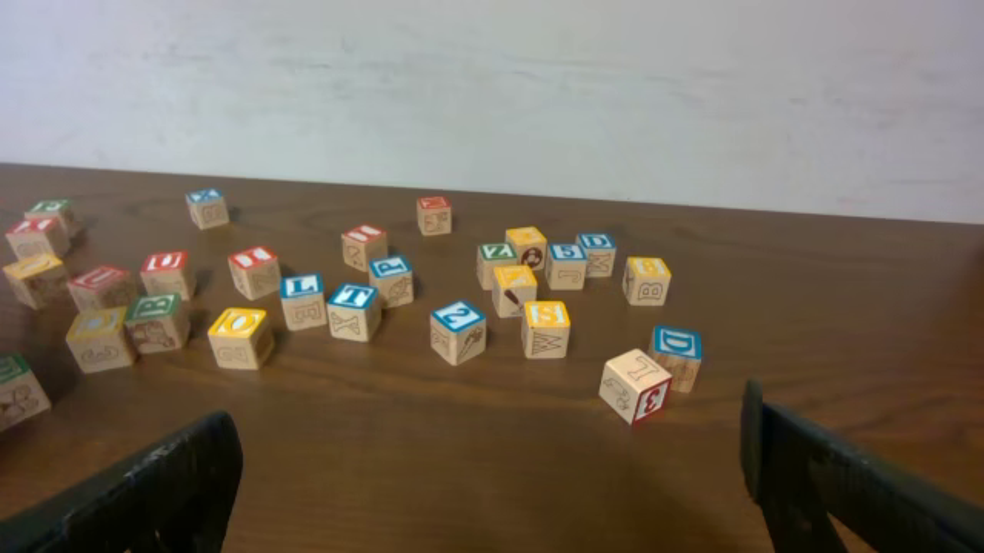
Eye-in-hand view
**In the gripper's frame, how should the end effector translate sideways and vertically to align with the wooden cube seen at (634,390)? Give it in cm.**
In the gripper's frame, pointing the fingers straight at the wooden cube seen at (634,390) calls for a shift of 9 cm to the right and 12 cm down.

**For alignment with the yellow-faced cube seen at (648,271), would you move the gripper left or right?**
Pretty sure it's right.

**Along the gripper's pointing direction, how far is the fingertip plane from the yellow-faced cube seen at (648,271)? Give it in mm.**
Roughly 301 mm ahead of the tips.

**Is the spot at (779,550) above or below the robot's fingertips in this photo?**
The spot at (779,550) appears below the robot's fingertips in the photo.

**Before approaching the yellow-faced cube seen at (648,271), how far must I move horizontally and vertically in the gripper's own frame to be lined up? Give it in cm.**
Move 13 cm to the right and 10 cm down.

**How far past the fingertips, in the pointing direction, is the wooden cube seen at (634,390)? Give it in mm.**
Something like 173 mm.

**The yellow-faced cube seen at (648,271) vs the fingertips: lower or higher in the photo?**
In the photo, the yellow-faced cube seen at (648,271) appears higher than the fingertips.

